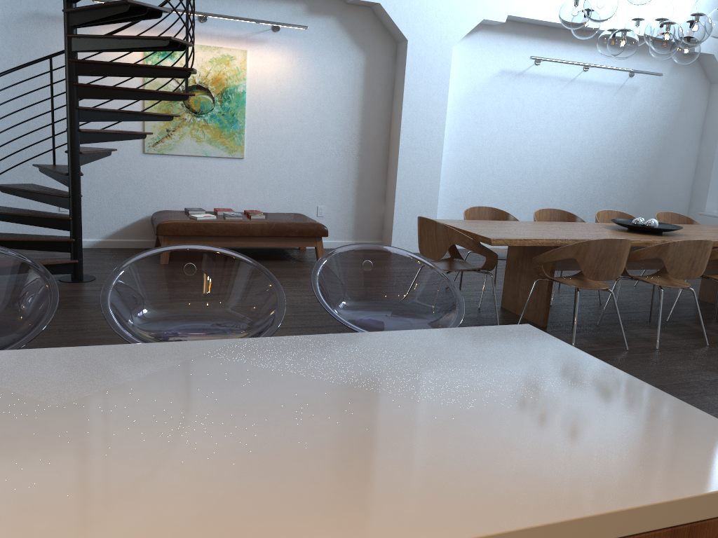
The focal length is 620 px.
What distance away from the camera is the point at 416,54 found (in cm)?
737

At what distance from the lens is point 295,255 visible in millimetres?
7234

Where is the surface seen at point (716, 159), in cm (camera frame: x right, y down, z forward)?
(541, -166, 939)

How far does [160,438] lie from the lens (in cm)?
108

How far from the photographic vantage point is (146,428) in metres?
1.12

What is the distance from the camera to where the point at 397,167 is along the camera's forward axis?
24.9ft

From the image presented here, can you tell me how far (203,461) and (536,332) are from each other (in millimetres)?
1162

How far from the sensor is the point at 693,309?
5.94 m

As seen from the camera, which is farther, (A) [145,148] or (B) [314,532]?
(A) [145,148]

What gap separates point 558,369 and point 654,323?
4.32 meters

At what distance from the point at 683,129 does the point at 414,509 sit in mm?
10083

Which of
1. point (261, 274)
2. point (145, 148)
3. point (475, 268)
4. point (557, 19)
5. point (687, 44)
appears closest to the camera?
point (261, 274)

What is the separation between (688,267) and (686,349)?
0.62 m

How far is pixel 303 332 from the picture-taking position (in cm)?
446

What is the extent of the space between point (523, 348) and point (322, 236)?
5.19 m

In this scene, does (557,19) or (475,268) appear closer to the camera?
(475,268)

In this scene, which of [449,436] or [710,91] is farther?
[710,91]

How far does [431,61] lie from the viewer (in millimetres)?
7455

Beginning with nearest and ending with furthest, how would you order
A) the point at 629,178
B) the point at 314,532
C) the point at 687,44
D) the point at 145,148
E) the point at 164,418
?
the point at 314,532 → the point at 164,418 → the point at 687,44 → the point at 145,148 → the point at 629,178

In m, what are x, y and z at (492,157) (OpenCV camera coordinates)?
(1.80, -1.51, 8.37)

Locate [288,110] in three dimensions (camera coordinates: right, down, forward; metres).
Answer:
(-0.83, -1.86, 7.28)

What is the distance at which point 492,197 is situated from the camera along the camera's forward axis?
8509mm

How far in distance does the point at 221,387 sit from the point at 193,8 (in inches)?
187
